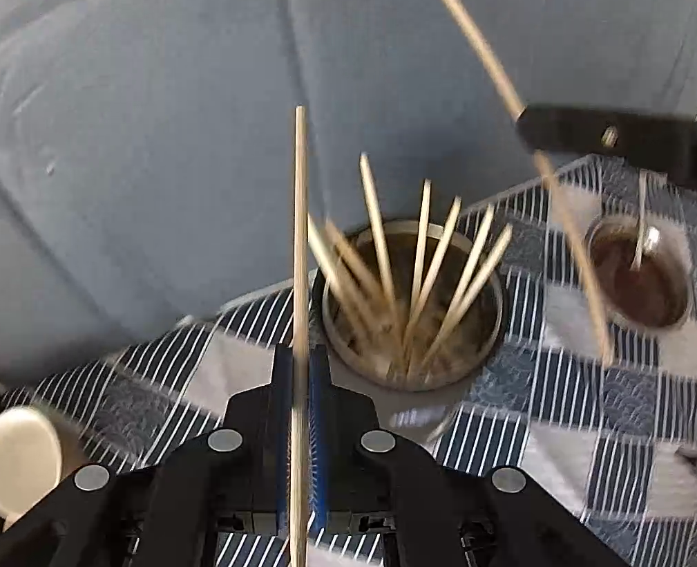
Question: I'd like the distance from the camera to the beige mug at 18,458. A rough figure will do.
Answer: Roughly 0.27 m.

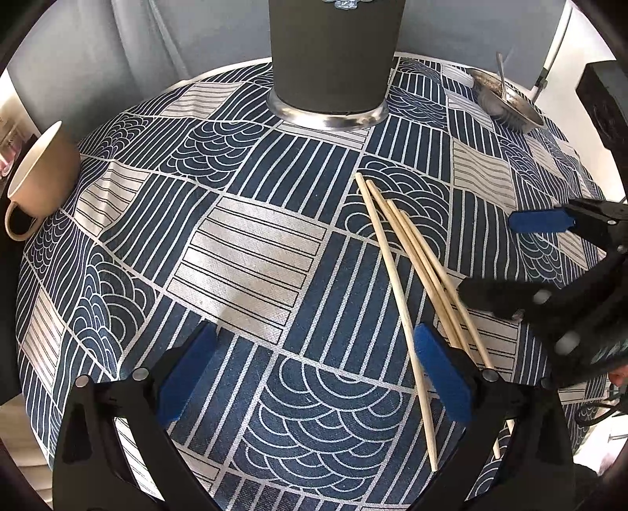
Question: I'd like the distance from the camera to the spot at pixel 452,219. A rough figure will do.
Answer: Roughly 0.15 m.

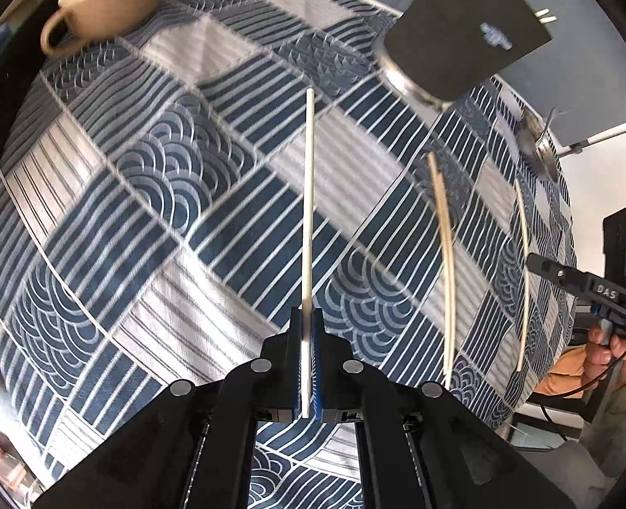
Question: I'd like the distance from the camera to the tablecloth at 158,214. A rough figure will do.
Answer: Roughly 0.11 m.

